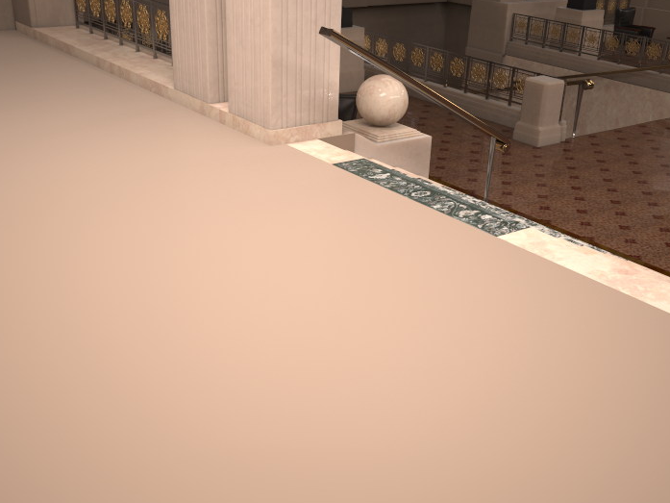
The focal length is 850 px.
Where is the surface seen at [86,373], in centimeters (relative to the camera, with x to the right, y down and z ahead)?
(-110, 54, 376)

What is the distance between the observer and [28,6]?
37.1 ft

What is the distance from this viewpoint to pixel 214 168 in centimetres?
656

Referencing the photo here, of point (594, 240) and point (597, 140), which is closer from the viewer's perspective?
point (594, 240)

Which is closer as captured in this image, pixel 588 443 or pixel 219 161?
pixel 588 443

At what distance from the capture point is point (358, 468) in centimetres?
317

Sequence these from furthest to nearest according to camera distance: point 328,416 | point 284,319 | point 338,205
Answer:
point 338,205 > point 284,319 > point 328,416

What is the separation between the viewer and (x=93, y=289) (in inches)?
179

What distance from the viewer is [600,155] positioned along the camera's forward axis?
10842 mm

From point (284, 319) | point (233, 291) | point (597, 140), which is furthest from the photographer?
point (597, 140)

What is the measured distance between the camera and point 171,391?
3637 millimetres

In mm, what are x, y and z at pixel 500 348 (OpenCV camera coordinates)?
(806, 473, 4082)

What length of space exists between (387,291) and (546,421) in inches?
54.0

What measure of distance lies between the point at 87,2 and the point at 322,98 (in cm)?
503

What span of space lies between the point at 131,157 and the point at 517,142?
6.06 meters

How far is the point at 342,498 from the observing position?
3009mm

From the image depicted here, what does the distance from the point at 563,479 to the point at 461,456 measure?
1.30 ft

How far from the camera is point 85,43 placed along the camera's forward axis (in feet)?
34.4

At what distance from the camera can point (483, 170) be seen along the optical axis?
33.0ft

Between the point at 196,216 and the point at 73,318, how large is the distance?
1.53m

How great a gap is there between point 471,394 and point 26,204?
345 cm

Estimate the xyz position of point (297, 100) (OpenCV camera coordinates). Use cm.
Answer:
(-31, -125, 723)

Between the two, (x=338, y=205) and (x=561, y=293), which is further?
(x=338, y=205)
